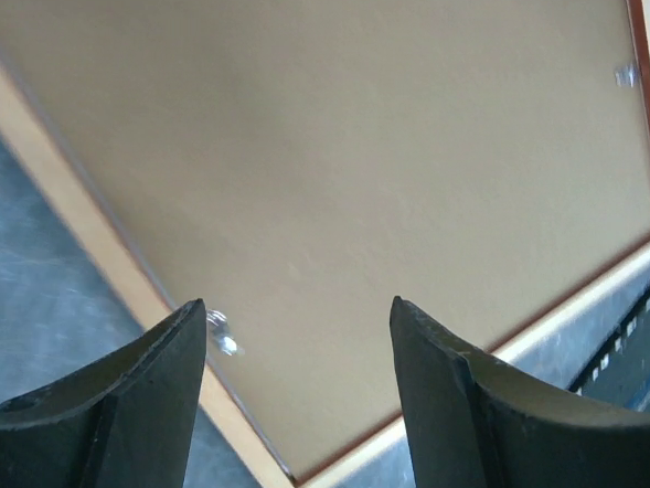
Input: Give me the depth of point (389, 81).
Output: 0.248 m.
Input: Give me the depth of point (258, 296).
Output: 0.246 m.
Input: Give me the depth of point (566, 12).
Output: 0.274 m.
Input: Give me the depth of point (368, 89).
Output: 0.245 m.
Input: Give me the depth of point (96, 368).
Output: 0.090 m.
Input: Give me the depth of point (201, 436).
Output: 0.265 m.
